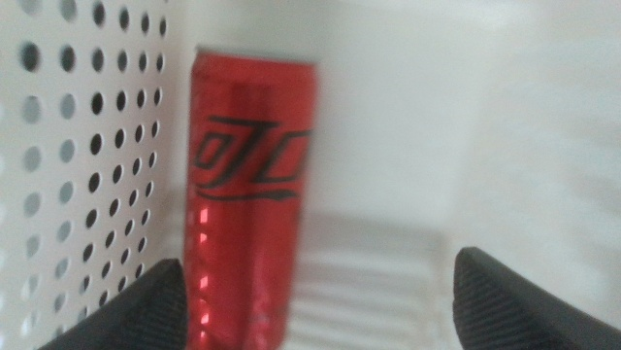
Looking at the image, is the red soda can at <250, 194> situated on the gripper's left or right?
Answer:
The answer is left.
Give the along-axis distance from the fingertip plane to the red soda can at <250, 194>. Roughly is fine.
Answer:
0.08m from the fingertips.
